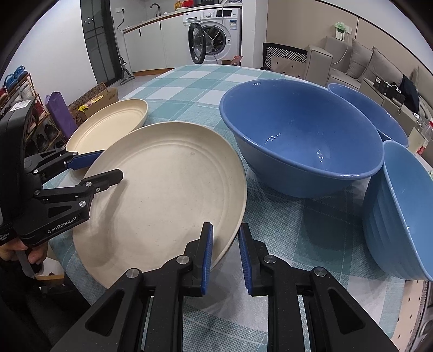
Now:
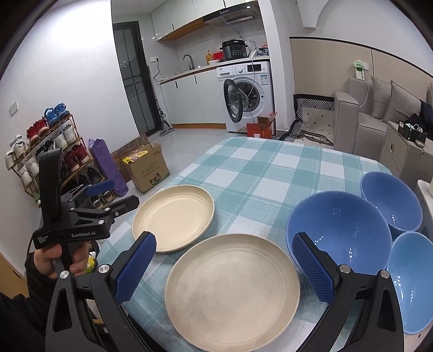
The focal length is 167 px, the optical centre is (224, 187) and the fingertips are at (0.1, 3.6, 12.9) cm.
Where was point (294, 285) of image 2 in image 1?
[239, 186]
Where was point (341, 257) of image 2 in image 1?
[310, 162]
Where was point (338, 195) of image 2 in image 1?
[295, 85]
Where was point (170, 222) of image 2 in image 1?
[102, 137]
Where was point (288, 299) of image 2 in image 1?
[231, 204]
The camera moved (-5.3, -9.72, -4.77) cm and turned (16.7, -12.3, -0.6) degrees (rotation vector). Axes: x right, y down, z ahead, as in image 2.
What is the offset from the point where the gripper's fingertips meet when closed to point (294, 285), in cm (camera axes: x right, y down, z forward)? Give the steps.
Match in image 1: (239, 186)
Lens distortion: too large to triangulate
Depth by eye ≈ 18.7 cm
Right of the camera ≈ 9.8 cm
Down from the camera ≈ 13.7 cm
From the fingertips = (right, down, depth) - fingertips = (9.8, 13.7, 18.7) - (0.1, 3.6, 12.9) = (9.7, 10.1, 5.8) cm
Would the fingertips close on that exact spot? no
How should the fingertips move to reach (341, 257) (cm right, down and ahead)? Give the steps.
Match in image 1: (310, 162)
Lens distortion: too large to triangulate
Depth by eye ≈ 20.5 cm
Right of the camera ≈ 19.4 cm
Down from the camera ≈ 11.5 cm
From the fingertips = (right, down, depth) - fingertips = (19.4, 11.5, 20.5) - (0.1, 3.6, 12.9) = (19.3, 7.9, 7.6) cm
Would the fingertips close on that exact spot? no
